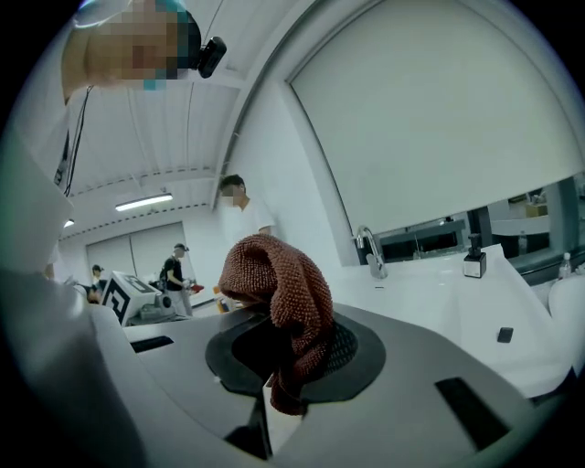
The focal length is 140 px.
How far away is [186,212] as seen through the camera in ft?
11.02

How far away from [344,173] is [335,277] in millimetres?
653

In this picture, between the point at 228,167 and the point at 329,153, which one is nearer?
the point at 329,153

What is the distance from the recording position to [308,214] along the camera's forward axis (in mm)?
928

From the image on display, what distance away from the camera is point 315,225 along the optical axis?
0.90 m

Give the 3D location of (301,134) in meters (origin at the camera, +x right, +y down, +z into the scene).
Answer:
(0.040, -0.695, 0.870)

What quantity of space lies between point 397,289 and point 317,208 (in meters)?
0.61

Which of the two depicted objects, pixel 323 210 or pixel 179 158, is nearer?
pixel 323 210

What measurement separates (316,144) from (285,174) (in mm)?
329

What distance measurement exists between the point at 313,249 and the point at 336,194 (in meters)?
0.42

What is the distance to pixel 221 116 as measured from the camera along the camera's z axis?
1.33 metres

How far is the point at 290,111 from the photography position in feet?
2.87

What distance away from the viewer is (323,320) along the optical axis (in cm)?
6.1

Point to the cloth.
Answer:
[279,282]

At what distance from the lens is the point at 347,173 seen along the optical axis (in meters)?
0.82

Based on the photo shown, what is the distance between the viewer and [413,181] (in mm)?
530

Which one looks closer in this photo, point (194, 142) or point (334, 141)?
point (334, 141)

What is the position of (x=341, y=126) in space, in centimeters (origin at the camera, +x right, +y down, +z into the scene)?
(30.3, -69.6, 75.9)
